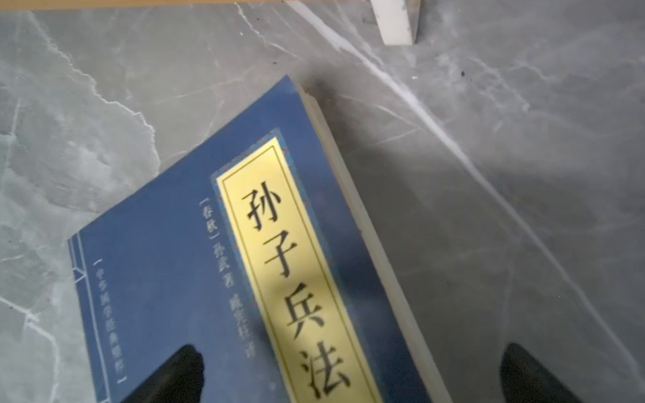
Of the yellow title label near (298, 287) and the spot at pixel (129, 216), which lies nearer to the camera? -> the yellow title label near (298, 287)
closer one? the spot at pixel (392, 178) / the spot at pixel (102, 196) -> the spot at pixel (392, 178)
Taking depth into account, what's the distance between the spot at pixel (102, 196) and the spot at pixel (72, 35)? Give it in centimeters. -> approx. 9.6 cm
